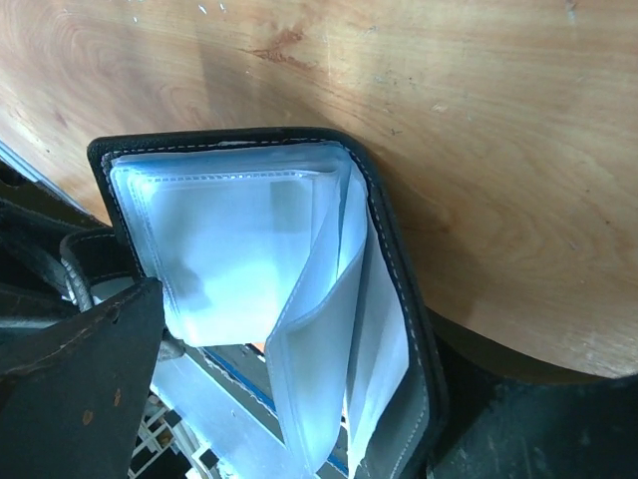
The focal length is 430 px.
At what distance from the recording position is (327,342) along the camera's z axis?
11.3cm

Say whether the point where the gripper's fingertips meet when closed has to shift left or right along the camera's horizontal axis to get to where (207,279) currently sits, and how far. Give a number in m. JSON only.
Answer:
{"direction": "left", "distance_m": 0.019}

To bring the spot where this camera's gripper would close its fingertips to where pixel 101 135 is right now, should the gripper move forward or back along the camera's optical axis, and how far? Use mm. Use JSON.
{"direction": "forward", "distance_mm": 118}

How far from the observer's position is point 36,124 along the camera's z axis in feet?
1.202

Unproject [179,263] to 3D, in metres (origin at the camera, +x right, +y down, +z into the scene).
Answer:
(-0.045, 0.008, 0.135)

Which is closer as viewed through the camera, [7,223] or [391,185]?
[391,185]

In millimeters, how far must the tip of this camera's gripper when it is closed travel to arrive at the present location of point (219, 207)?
39

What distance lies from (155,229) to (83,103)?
0.185 metres

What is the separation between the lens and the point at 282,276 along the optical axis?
14.0 centimetres

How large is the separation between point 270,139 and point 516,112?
0.196 ft

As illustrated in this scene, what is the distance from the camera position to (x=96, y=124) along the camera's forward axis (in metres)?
0.262

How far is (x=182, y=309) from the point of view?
147 millimetres

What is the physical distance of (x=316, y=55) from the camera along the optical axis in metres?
0.118

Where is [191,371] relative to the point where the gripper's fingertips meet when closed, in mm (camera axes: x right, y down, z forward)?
(-128, 133, 329)

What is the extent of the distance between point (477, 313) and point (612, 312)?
3.6cm

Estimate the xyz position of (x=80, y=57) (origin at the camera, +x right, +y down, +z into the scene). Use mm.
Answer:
(-131, -100, 223)

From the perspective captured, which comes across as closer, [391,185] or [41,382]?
[41,382]

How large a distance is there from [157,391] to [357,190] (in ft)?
2.828

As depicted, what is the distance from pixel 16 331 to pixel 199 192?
0.081 m

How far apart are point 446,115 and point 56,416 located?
0.343 feet

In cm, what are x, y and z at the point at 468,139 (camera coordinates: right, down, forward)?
(3.5, -2.3, 10.3)

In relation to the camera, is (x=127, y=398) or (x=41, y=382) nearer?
(x=41, y=382)

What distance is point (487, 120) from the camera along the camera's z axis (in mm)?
97

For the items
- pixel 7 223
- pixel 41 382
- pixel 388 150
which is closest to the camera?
pixel 41 382

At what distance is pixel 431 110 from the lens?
0.105 meters

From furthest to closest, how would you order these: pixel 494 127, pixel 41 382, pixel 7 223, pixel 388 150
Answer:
pixel 7 223, pixel 388 150, pixel 494 127, pixel 41 382

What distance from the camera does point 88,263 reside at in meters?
0.138
